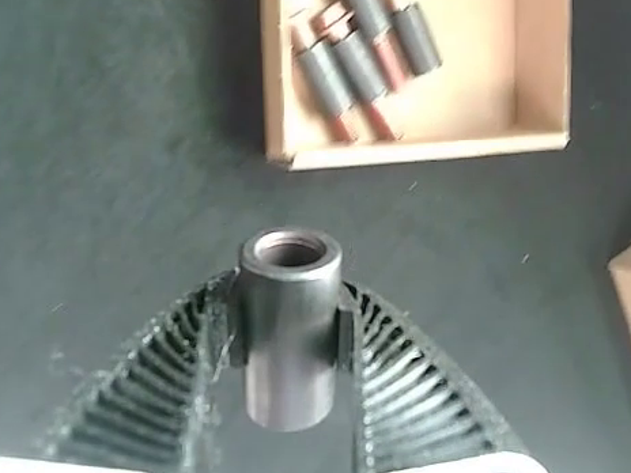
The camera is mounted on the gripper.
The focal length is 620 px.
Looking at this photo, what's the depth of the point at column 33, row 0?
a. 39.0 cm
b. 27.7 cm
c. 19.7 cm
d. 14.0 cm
b
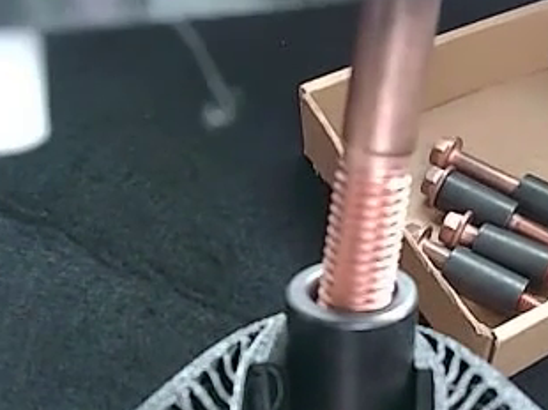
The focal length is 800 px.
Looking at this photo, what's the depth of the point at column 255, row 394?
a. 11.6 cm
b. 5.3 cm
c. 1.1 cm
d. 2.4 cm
a
